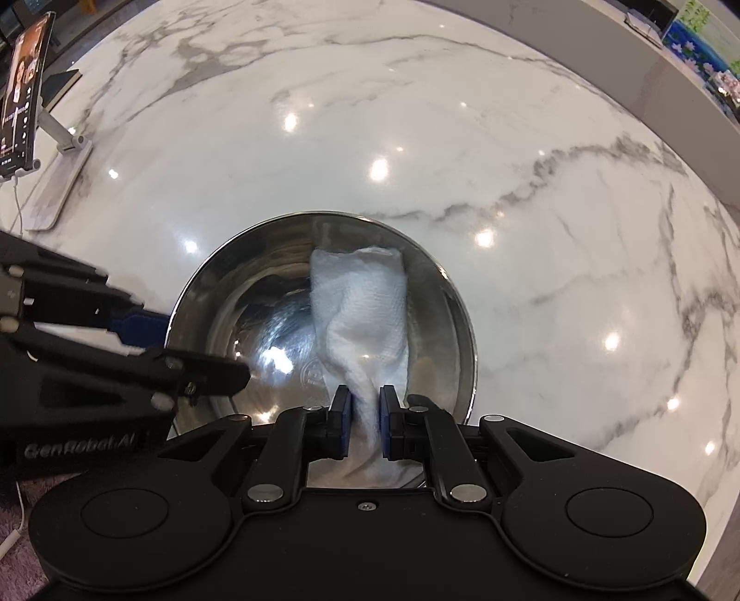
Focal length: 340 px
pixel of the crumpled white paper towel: x=361, y=315
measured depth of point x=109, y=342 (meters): 0.19
